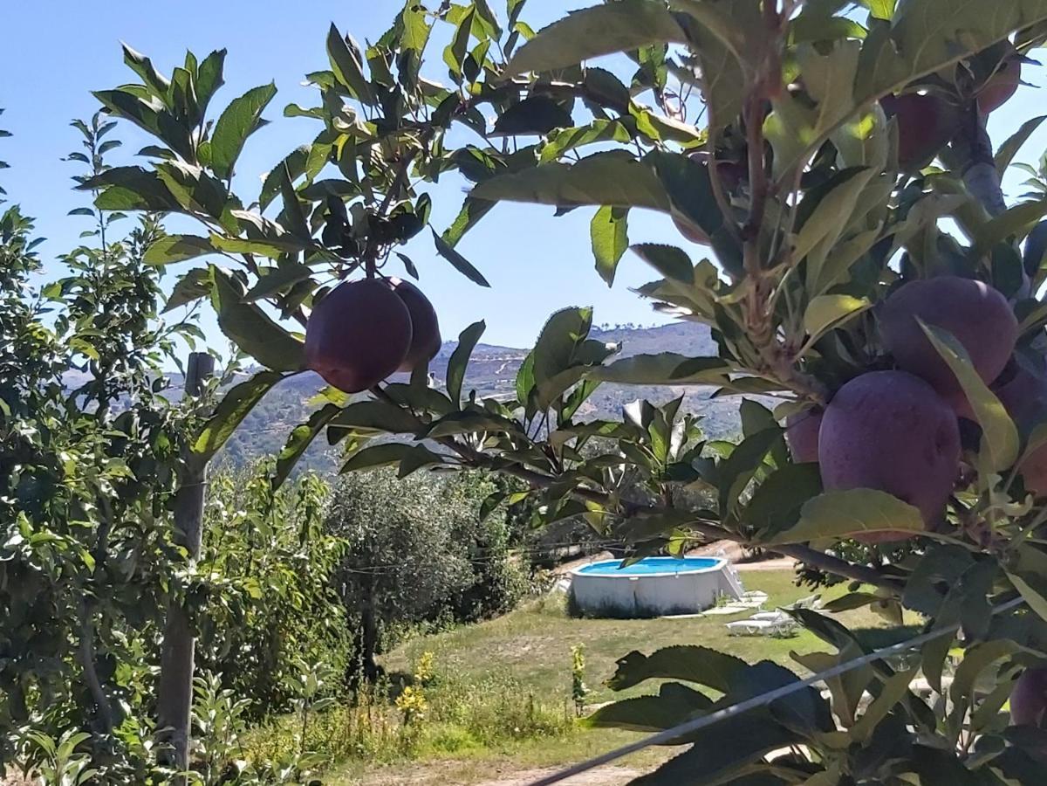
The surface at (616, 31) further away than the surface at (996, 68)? Nope.
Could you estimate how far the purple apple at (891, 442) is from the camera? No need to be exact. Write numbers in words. Eighty-two centimetres.
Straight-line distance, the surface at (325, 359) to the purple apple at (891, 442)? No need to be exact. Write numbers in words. Thirty-four centimetres.
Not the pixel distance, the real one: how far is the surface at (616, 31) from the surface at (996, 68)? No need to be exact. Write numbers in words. Twenty-seven centimetres.
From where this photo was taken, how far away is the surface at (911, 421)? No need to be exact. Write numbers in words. Eighty-two centimetres.
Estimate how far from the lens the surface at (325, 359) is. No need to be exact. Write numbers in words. Eighty-nine centimetres.
